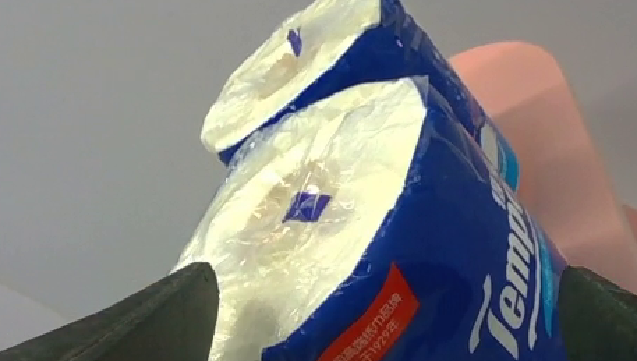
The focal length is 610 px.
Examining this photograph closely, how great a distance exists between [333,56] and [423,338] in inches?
4.80

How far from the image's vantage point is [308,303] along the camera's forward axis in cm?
13.8

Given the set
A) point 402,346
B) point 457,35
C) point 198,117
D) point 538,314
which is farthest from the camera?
point 198,117

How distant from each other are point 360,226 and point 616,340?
6.2 centimetres

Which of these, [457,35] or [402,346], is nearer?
[402,346]

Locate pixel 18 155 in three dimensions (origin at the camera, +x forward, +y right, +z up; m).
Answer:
(0.740, -0.339, 0.028)

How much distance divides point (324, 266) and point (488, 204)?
48 millimetres

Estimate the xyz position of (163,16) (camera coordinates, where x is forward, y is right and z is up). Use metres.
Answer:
(0.558, -0.133, 0.144)

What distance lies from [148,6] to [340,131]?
435 mm

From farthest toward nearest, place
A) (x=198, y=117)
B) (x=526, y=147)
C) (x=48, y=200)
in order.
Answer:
(x=48, y=200) > (x=198, y=117) > (x=526, y=147)

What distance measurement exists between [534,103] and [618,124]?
262 mm

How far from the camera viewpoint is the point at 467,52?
1.329 feet

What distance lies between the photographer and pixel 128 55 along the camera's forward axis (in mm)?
600

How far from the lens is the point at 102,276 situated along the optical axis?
2.934 feet

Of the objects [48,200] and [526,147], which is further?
[48,200]

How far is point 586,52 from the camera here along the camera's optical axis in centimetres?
48.5

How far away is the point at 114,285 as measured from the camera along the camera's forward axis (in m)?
0.904

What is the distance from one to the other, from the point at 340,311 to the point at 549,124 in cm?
20.7

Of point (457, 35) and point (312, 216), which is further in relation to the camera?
point (457, 35)

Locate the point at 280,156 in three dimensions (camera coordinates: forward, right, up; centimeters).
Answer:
(18.3, -1.0, 0.7)

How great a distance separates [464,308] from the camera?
0.145 m

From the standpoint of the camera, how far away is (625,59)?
48.2 centimetres

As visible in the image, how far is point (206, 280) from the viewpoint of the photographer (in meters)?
0.143
